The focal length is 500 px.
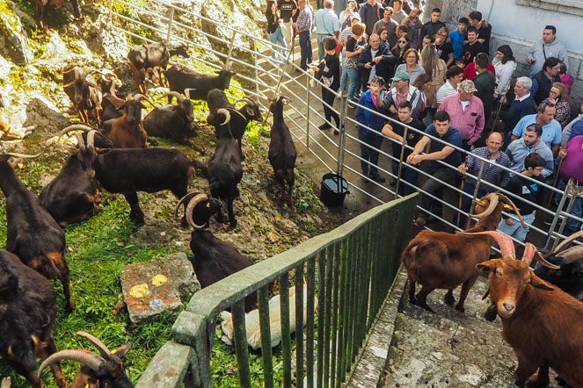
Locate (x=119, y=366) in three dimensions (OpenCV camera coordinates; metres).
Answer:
(-1.16, 1.14, 3.45)

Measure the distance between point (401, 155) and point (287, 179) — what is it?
1.91 metres

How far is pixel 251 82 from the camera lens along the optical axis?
39.3ft

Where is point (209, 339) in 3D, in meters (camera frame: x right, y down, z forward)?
(-0.25, 0.44, 1.58)

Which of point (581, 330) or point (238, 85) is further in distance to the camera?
point (238, 85)

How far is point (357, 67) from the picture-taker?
379 inches

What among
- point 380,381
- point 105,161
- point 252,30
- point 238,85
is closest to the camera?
point 380,381

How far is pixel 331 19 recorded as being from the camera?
1077 centimetres

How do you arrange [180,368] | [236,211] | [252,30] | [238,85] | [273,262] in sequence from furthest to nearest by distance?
[252,30] → [238,85] → [236,211] → [273,262] → [180,368]

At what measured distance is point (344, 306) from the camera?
9.89ft

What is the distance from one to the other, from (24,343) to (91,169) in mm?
2951

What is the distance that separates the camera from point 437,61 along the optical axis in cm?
864

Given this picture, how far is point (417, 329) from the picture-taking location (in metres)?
4.97

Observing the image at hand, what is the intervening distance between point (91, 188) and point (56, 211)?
469 millimetres

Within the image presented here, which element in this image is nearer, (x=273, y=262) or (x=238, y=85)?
(x=273, y=262)

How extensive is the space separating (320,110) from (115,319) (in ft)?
25.4

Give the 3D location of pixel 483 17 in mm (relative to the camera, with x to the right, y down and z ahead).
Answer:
(3796, -3541, 9754)

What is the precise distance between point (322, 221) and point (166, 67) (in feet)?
15.0

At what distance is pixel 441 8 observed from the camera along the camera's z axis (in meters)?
10.5

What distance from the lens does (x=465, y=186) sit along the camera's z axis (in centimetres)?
732

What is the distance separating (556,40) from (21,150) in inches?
363

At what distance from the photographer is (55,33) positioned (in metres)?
9.32

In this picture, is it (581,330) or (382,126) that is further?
(382,126)
